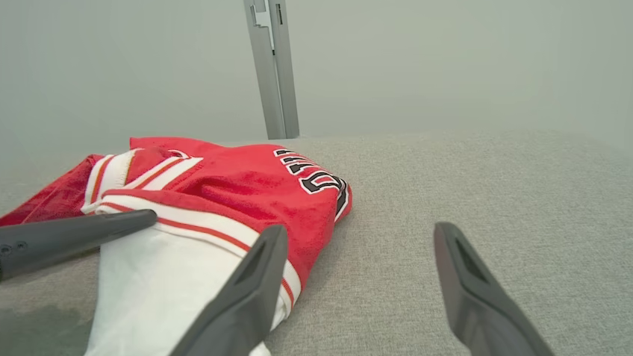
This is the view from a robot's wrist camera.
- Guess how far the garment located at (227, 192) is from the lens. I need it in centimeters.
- Somewhere near 26.3 cm.
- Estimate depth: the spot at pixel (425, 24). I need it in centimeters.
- It's 71.2 cm away.
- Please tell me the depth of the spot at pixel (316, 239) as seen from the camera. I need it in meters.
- 0.252 m, roughly.
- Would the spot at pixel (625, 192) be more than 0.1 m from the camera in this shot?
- Yes
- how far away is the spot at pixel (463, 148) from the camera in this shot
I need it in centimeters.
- The spot at pixel (463, 148) sits about 44.3 cm away.
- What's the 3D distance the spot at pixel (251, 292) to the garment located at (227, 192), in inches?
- 7.4 in
